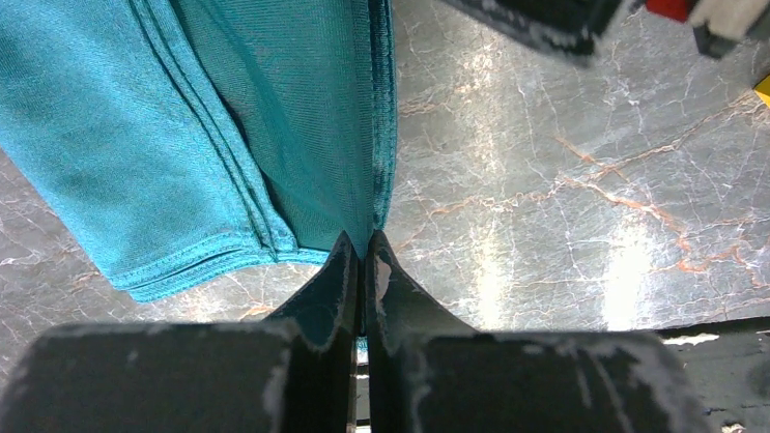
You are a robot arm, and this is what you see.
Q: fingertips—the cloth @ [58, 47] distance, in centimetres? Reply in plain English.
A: 12.0 cm away.
